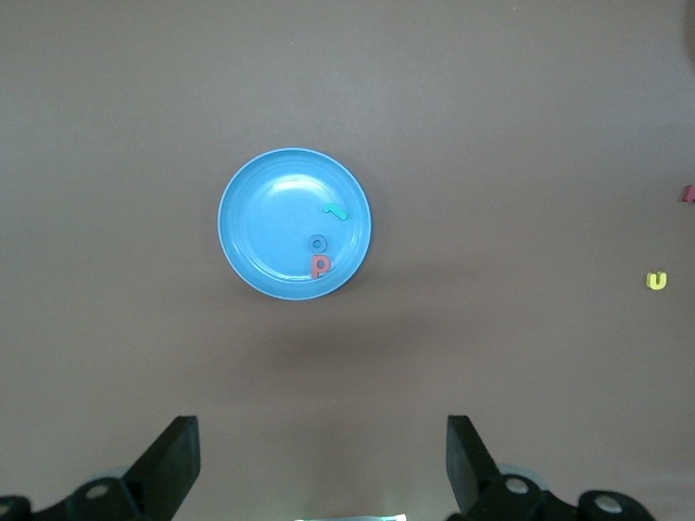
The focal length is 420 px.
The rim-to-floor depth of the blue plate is 2 cm.
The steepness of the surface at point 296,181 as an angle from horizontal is 2°.
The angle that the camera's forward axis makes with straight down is 10°.
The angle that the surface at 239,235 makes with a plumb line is 64°.
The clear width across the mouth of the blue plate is 19 cm.
